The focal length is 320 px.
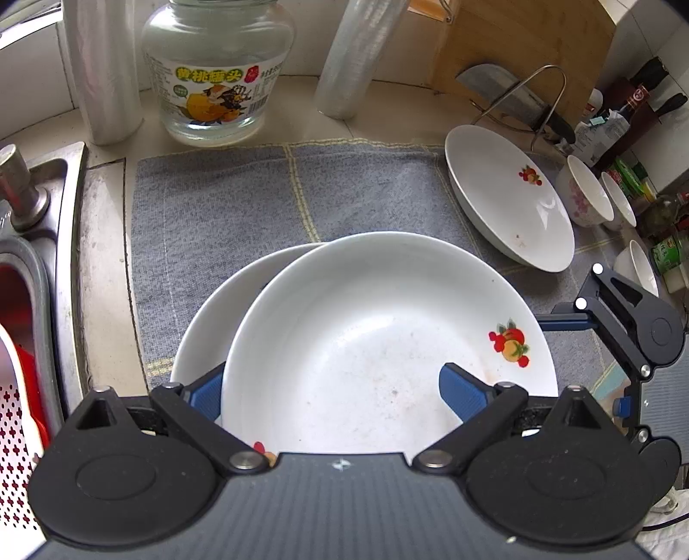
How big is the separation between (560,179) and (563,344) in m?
0.233

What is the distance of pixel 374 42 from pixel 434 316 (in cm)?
22.8

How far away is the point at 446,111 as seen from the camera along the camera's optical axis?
357mm

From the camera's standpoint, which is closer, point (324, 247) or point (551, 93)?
point (324, 247)

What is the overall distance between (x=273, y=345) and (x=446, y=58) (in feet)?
0.988

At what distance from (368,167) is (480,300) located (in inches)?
5.95

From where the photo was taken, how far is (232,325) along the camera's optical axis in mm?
152

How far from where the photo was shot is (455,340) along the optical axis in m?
0.177

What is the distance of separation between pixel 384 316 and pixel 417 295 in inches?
0.87

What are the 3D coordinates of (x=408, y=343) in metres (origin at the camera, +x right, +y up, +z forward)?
(0.037, -0.030, 0.173)

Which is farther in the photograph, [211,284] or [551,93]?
[551,93]

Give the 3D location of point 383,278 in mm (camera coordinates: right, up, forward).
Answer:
(23, 6, 172)

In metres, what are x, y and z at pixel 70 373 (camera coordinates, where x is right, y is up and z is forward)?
(-0.155, -0.048, 0.131)

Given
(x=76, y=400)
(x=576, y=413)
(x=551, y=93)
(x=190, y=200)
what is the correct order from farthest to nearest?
1. (x=551, y=93)
2. (x=190, y=200)
3. (x=76, y=400)
4. (x=576, y=413)

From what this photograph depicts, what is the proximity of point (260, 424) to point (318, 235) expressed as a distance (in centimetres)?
13.2

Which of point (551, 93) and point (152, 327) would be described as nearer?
point (152, 327)

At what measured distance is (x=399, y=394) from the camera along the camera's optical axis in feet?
0.539

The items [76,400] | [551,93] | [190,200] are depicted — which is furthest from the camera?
[551,93]

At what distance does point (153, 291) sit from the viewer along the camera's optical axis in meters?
0.170

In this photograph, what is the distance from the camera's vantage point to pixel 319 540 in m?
0.039

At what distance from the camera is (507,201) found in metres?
0.309

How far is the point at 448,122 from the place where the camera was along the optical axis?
1.137 ft

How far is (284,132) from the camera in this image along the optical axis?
0.255 meters
